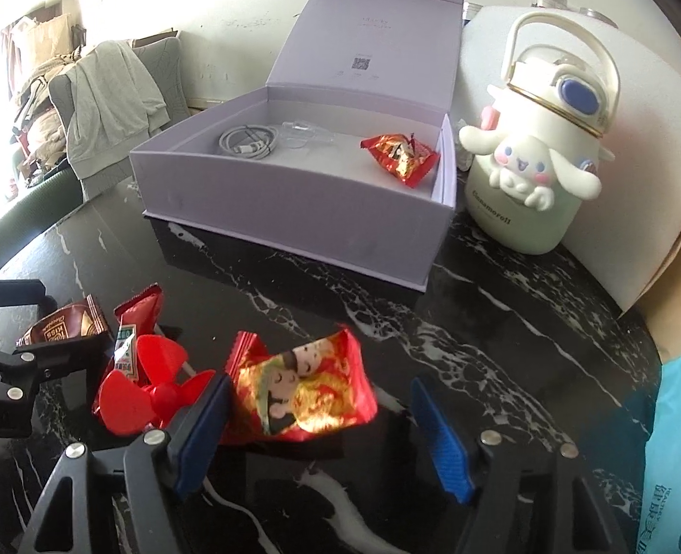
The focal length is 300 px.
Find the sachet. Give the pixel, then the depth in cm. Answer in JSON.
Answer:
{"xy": [127, 339], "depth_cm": 11.2}

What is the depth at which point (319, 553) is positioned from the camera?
0.077 metres

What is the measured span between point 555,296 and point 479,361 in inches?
4.18

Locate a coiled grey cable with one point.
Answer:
(248, 144)

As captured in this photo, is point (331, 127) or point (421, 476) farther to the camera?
point (331, 127)

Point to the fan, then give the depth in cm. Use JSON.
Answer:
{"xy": [149, 388], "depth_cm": 9.8}

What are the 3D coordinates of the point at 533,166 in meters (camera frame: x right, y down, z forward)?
(0.119, -0.069, 0.146)

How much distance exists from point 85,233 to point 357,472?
0.909 ft

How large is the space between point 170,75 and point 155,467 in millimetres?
1053

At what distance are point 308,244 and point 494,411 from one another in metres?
0.142

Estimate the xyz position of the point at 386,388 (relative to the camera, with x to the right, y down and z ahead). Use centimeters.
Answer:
(2.2, 5.2, 13.2)

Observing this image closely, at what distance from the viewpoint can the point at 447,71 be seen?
27.5 centimetres

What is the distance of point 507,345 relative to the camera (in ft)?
0.505

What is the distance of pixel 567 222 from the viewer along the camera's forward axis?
0.591 ft

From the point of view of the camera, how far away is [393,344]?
0.488 ft

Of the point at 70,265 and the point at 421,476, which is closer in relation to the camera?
the point at 421,476

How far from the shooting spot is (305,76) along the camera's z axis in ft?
0.997

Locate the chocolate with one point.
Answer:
(65, 329)

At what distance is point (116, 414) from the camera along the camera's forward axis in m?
0.087

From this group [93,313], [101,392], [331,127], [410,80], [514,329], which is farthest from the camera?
[331,127]

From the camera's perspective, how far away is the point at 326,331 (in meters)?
0.150
